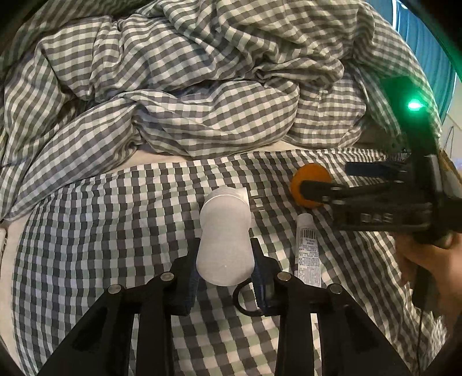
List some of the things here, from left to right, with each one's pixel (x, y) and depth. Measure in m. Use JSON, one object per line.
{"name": "white tube", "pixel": [225, 257], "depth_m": 0.091}
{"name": "black ring", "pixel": [257, 312], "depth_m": 0.125}

